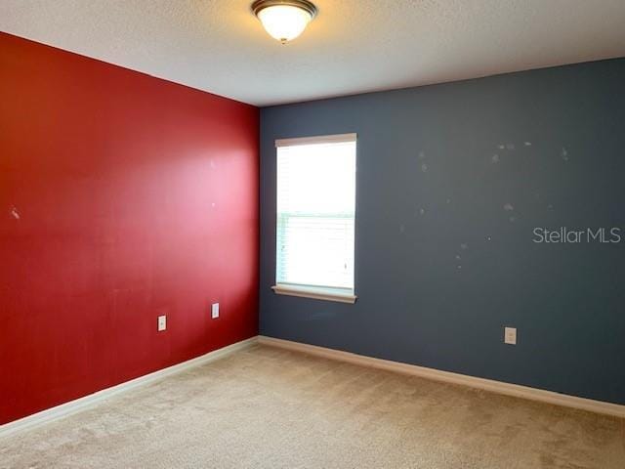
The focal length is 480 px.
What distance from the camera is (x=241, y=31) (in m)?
2.61

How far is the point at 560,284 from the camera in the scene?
128 inches

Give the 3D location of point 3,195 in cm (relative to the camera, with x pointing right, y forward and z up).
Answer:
(-174, 269, 22)

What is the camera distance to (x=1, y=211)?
8.78 ft

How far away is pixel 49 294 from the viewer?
2.92 metres

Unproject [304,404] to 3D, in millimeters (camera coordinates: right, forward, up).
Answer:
(-56, 3197, -1134)

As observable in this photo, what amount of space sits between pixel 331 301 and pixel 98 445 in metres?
2.16

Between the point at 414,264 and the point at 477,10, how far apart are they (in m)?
1.99

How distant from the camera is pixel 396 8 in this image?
2.30 metres

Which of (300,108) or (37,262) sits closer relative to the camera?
(37,262)

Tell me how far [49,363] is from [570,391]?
3.39 meters

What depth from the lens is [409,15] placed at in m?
2.38

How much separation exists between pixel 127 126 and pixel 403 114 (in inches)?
82.1

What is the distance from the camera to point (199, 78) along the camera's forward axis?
356 centimetres

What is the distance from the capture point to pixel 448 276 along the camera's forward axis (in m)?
3.65

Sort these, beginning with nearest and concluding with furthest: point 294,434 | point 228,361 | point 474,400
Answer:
point 294,434, point 474,400, point 228,361

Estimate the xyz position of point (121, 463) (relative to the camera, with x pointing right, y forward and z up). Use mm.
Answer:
(-979, 2449, -1175)

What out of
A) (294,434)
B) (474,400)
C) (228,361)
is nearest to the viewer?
(294,434)

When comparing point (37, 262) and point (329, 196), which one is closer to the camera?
point (37, 262)

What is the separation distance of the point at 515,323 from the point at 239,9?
107 inches

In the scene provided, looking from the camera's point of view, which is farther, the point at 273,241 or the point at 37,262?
the point at 273,241

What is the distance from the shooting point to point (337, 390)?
3.43 meters

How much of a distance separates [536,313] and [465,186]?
3.38 ft
